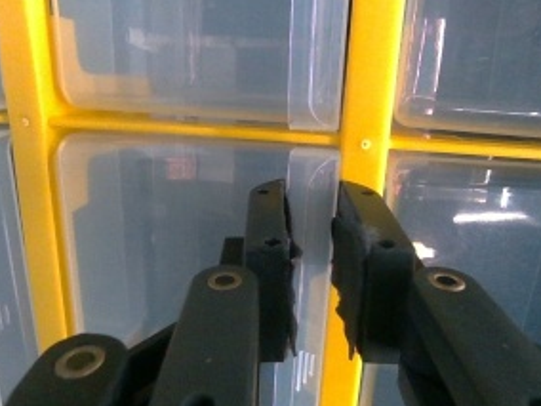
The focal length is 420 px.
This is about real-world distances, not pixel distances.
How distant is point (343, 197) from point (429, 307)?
3.1cm

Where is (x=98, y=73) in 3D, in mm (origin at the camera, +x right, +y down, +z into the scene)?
(-41, -31, 97)

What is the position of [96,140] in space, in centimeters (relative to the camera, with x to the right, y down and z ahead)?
(-4.3, -1.5, 10.1)

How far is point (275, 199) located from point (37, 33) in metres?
0.068

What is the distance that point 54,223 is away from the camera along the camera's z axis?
4.26 inches

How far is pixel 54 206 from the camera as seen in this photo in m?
0.106

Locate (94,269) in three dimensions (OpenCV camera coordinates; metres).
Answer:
(-0.049, 0.019, 0.116)

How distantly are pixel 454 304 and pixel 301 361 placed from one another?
4.7cm

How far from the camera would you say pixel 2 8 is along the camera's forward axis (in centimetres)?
10.8

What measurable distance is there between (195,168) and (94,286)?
0.163ft

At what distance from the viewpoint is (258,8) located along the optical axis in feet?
0.281

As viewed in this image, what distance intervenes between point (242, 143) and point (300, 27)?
28 millimetres

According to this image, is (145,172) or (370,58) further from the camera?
(145,172)

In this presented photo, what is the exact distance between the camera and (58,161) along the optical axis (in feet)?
0.337

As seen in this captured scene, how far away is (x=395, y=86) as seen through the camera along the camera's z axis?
8.4 cm

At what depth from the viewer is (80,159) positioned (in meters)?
0.103

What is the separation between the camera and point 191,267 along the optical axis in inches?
4.47

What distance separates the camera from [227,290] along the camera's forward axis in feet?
0.217

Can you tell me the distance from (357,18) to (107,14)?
0.056 metres
